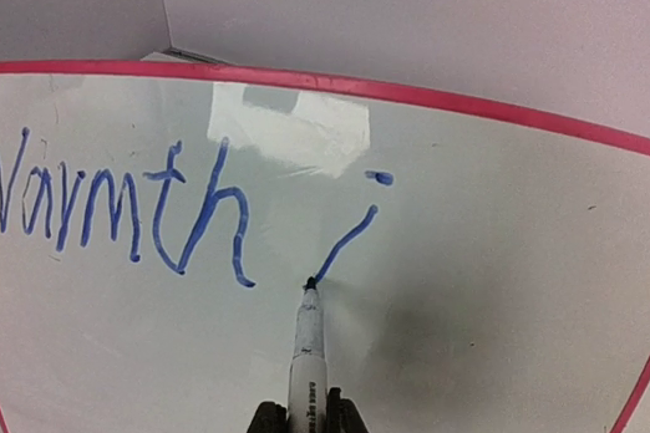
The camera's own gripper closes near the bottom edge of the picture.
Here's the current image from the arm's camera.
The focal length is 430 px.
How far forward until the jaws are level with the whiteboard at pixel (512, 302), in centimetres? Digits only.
4.0
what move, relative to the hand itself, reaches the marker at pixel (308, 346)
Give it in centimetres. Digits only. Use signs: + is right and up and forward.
-0.1, 0.4, 2.1
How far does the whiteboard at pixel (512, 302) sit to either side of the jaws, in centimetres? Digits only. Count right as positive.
6.8
